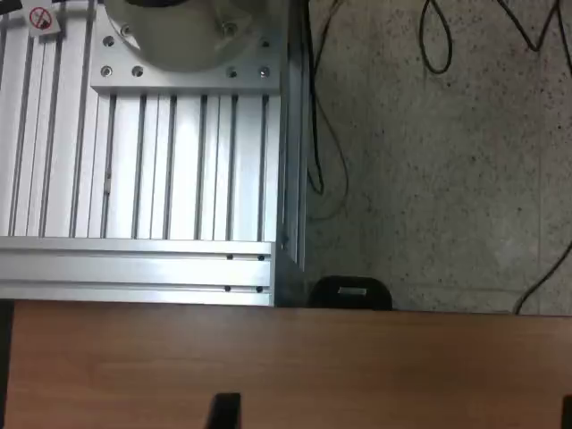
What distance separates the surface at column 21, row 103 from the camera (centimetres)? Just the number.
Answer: 54.7
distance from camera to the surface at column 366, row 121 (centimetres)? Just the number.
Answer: 138.1
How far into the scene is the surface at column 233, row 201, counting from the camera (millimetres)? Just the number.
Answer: 519
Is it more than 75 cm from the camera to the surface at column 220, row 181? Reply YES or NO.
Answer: NO.
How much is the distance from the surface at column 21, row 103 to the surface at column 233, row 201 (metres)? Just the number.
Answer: 0.235
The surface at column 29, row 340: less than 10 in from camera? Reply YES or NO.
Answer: NO.
